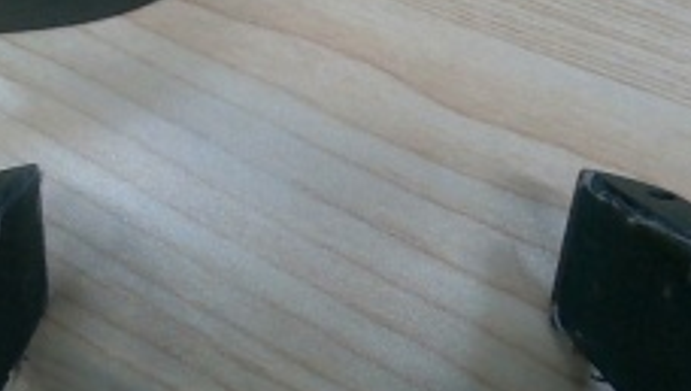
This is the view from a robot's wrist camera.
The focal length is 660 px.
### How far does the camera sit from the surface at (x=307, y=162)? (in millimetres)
The camera is 149 millimetres from the surface at (x=307, y=162).

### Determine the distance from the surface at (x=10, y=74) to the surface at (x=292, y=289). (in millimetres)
About 86 millimetres.

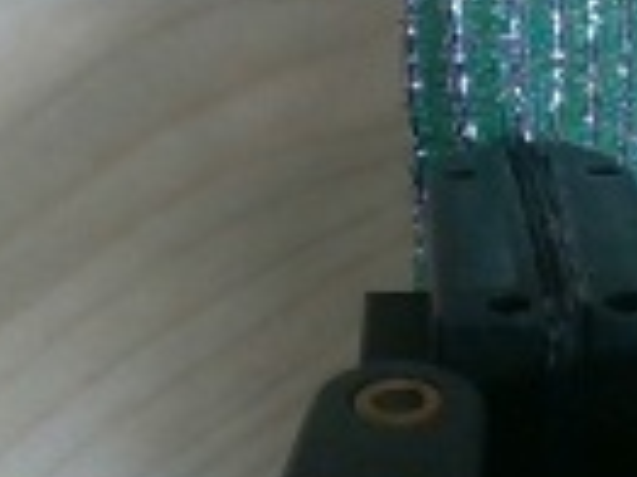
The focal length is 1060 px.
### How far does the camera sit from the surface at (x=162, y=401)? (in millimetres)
The camera is 186 millimetres from the surface at (x=162, y=401).

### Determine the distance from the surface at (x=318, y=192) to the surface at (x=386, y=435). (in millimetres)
About 113 millimetres.

